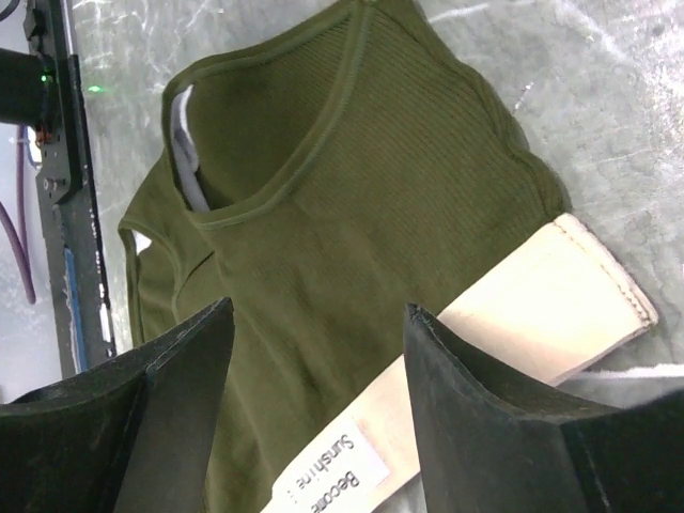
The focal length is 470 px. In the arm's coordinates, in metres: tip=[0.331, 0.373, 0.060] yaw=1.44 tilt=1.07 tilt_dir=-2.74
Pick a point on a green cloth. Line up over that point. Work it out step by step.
Green cloth: at (376, 184)
Spot straight below the gripper: (384, 302)
Gap right in the image ≈ -0.002 m
Gap up in the image ≈ 0.044 m
Image right, in the arm's axes = (cos(yaw), sin(yaw)) = (cos(1.44), sin(1.44)) = (0.130, 0.991)
Image up, in the arm's axes = (-sin(yaw), cos(yaw)) = (-0.991, 0.130)
Move = gap right × image right + gap up × image up = -0.002 × (0.130, 0.991) + 0.044 × (-0.991, 0.130) = (-0.044, 0.004) m
Goal = tip + move = (0.331, 0.373) + (-0.044, 0.004) = (0.287, 0.377) m
Length of the move = √((-0.044)² + 0.004²) = 0.044 m
Already lined up (within 0.02 m)? 0.044 ≥ 0.02, so no
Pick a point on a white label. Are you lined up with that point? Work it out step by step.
White label: at (326, 481)
Spot straight below the gripper: (384, 302)
Gap right in the image ≈ -0.024 m
Gap up in the image ≈ -0.076 m
Image right, in the arm's axes = (cos(yaw), sin(yaw)) = (cos(1.44), sin(1.44)) = (0.130, 0.991)
Image up, in the arm's axes = (-sin(yaw), cos(yaw)) = (-0.991, 0.130)
Move = gap right × image right + gap up × image up = -0.024 × (0.130, 0.991) + (-0.076) × (-0.991, 0.130) = (0.072, -0.034) m
Goal = tip + move = (0.331, 0.373) + (0.072, -0.034) = (0.403, 0.339) m
Length of the move = √(0.072² + (-0.034)²) = 0.080 m
Lined up (within 0.02 m)? 0.080 ≥ 0.02, so no
